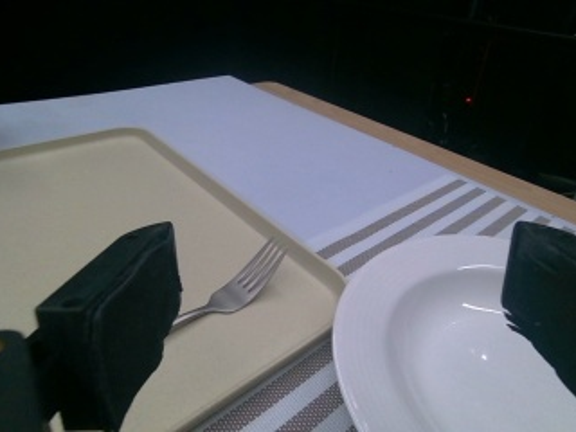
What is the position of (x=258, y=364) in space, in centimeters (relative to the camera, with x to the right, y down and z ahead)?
(-1.6, 8.3, 21.9)

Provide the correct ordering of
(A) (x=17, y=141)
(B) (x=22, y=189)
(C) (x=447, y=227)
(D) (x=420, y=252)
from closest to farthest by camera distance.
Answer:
(D) (x=420, y=252), (C) (x=447, y=227), (B) (x=22, y=189), (A) (x=17, y=141)

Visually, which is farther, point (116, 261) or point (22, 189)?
point (22, 189)

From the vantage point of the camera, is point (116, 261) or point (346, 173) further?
point (346, 173)

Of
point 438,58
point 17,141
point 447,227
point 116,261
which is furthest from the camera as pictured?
point 438,58

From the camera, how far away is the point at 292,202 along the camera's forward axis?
1.226 feet

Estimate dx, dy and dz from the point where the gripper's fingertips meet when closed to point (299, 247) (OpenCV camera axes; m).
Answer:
(-0.005, 0.015, 0.182)

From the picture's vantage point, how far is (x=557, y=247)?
75 millimetres

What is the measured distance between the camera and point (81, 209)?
34.4 centimetres

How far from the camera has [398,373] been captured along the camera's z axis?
0.641 ft

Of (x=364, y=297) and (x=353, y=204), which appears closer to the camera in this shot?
(x=364, y=297)

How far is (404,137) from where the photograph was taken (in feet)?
1.797

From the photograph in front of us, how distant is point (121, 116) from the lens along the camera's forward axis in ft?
1.809

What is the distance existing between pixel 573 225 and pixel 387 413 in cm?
30.5

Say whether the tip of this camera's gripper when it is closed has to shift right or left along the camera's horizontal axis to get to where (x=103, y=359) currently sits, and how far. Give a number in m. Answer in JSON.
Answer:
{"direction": "left", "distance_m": 0.042}

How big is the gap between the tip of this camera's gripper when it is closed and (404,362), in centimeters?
12.8

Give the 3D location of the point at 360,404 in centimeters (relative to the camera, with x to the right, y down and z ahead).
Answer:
(3.2, 8.3, 17.0)

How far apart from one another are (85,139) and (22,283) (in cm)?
23.8

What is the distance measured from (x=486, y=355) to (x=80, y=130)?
509 millimetres

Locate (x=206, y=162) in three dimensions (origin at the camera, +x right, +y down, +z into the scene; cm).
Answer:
(-9.0, -5.9, 43.9)

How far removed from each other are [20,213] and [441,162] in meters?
0.446

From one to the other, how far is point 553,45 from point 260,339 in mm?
1227

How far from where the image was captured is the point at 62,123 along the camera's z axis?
1.709 feet

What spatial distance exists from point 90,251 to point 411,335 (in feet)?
0.772

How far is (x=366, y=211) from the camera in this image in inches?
14.38

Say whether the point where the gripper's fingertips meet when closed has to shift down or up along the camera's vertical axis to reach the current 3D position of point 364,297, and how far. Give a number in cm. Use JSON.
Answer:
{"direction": "down", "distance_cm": 3.9}

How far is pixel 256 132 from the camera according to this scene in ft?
1.707
